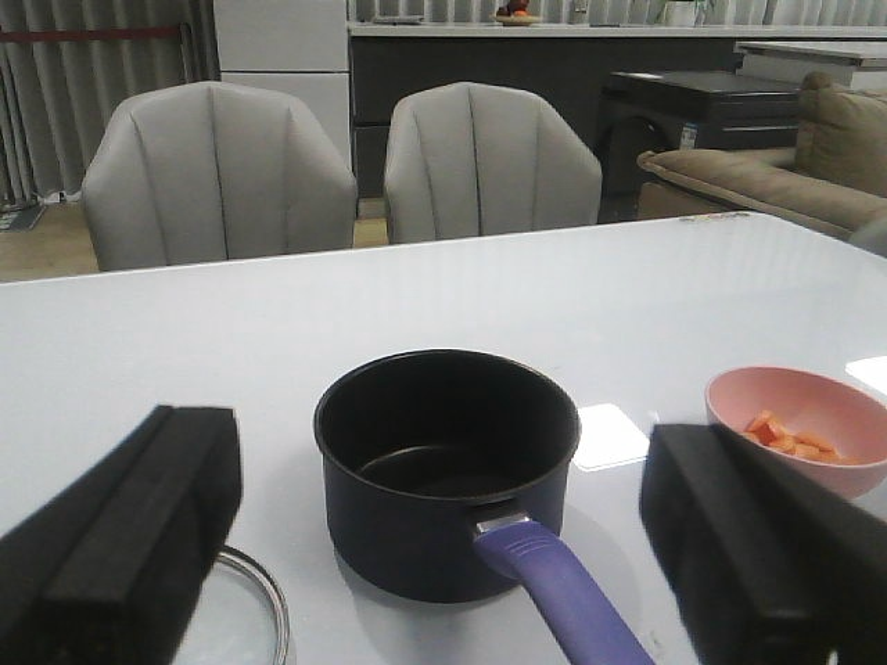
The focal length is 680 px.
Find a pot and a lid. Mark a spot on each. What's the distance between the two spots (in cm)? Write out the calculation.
Pot: at (446, 464), depth ~ 52.1 cm
Lid: at (257, 615), depth ~ 39.8 cm
Difference across the image ~ 12.5 cm
Depth difference = 52.1 - 39.8 = 12.3 cm
Distance = sqrt(difference across the image**2 + depth difference**2) = sqrt(12.5**2 + 12.3**2) = 17.5 cm
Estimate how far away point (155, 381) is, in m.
0.632
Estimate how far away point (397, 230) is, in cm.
134.3
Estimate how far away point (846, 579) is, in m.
0.069
